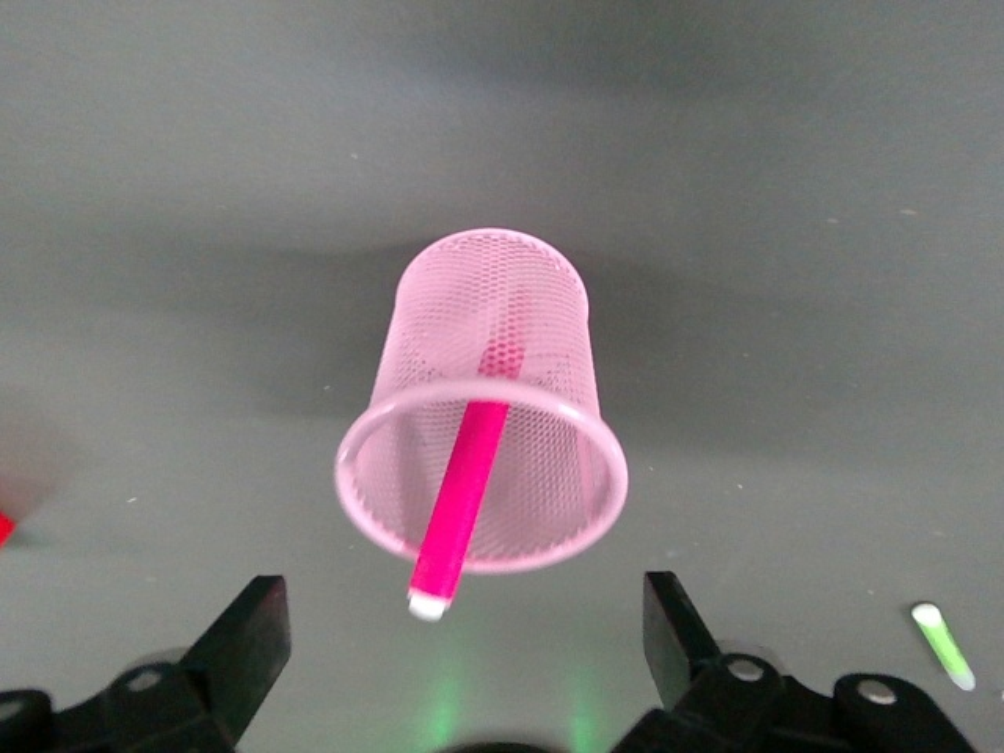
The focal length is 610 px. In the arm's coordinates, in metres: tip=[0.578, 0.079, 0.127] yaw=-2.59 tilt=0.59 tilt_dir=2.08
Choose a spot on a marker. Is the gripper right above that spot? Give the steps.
Marker: pixel (929, 618)
Spot straight below the gripper: (480, 458)
Offset right in the image ≈ 0.291 m
Offset up in the image ≈ -0.234 m
Image right, in the arm's axes = (cos(yaw), sin(yaw)) = (cos(-2.59), sin(-2.59)) = (-0.852, -0.524)
Image up, in the arm's axes = (-sin(yaw), cos(yaw)) = (0.524, -0.852)
Move = offset right * image right + offset up * image up = 0.291 * (-0.852, -0.524) + (-0.234) * (0.524, -0.852) = (-0.371, 0.047) m
Goal = tip + move = (0.578, 0.079) + (-0.371, 0.047) = (0.207, 0.126) m
Distance to move = sqrt((-0.371)^2 + 0.047^2) = 0.374 m
Lined up (within 0.02 m)? 0.374 >= 0.02, so no
